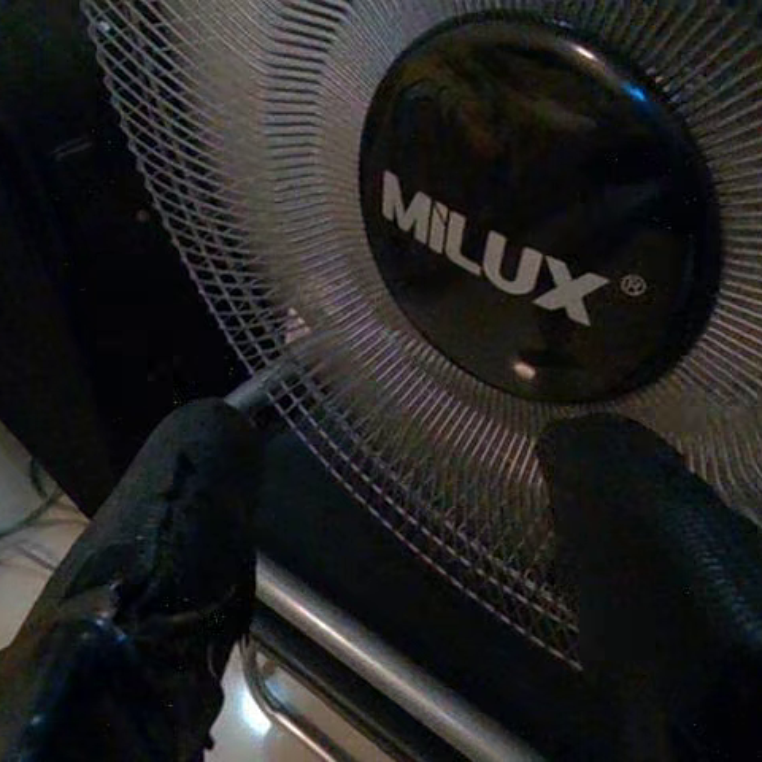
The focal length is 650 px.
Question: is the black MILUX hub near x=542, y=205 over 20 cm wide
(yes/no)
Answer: No

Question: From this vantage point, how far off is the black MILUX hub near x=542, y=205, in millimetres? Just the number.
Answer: 137

